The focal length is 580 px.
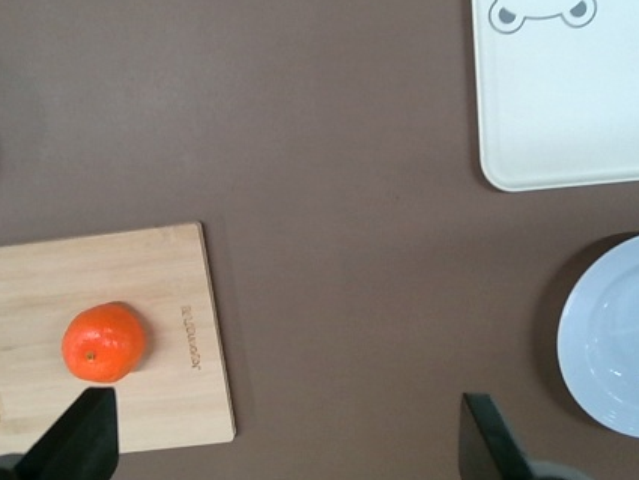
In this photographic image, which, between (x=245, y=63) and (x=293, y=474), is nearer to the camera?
(x=245, y=63)

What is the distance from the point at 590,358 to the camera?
0.599 metres

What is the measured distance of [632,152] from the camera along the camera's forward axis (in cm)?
57.4

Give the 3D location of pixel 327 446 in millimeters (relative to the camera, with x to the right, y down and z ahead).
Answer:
(8, 225, 650)

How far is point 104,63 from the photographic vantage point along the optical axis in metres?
0.571

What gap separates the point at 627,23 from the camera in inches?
21.64

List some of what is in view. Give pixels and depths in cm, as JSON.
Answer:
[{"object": "orange", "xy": [104, 342], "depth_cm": 55.8}, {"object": "wooden cutting board", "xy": [53, 291], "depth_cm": 60.8}]

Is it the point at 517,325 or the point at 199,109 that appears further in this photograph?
the point at 517,325

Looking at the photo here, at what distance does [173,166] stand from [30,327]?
22.8 centimetres

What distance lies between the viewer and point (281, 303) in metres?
0.618

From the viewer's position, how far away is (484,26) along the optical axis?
0.553m

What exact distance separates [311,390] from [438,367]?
13.7cm

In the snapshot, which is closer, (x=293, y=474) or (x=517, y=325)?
(x=517, y=325)

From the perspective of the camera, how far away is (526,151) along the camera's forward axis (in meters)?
0.576

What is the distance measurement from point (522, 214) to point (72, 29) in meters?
0.488

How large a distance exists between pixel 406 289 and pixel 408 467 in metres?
0.202

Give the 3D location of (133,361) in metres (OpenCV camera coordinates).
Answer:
(-0.184, 0.119, 0.583)

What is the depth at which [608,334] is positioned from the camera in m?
0.603
